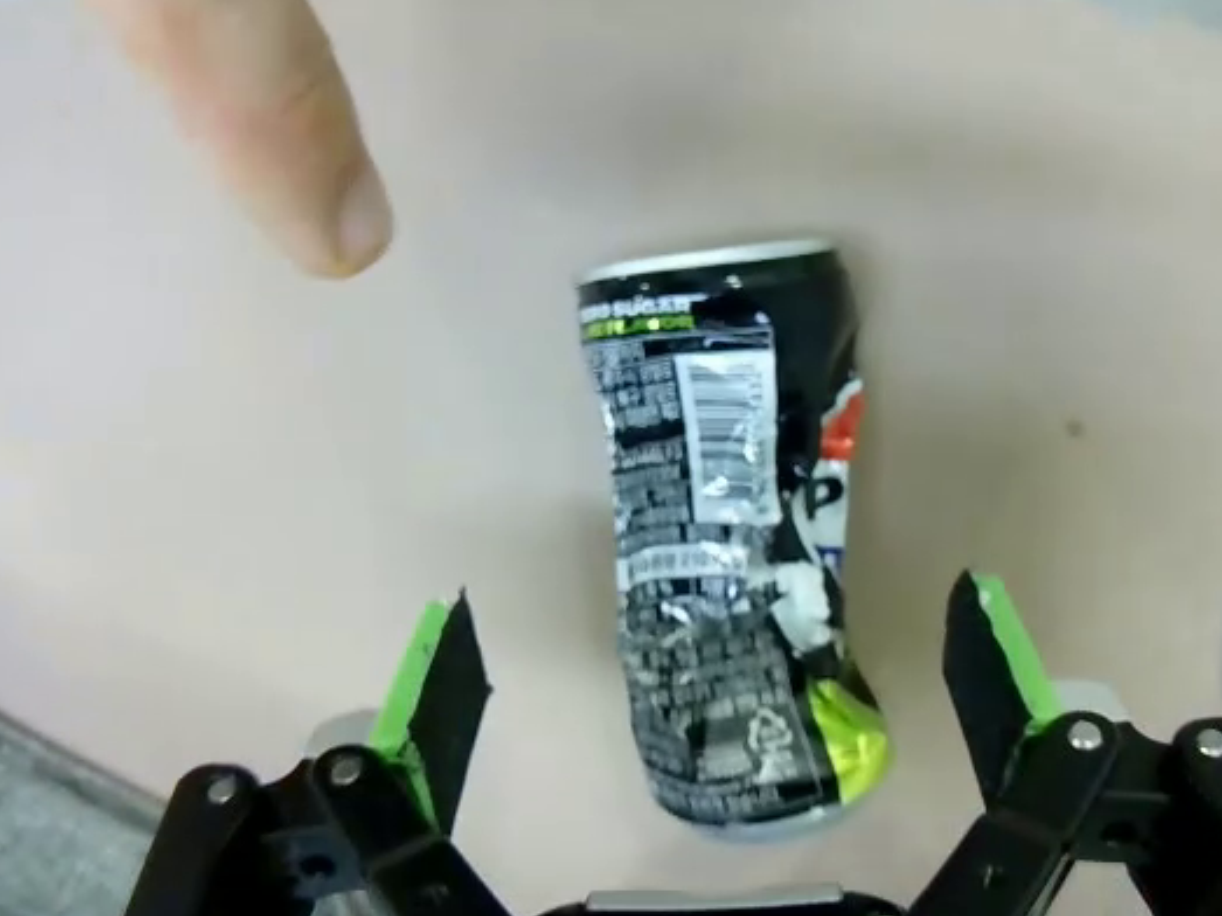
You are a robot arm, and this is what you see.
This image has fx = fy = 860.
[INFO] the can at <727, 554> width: 0.04 m
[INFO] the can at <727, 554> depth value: 0.14 m
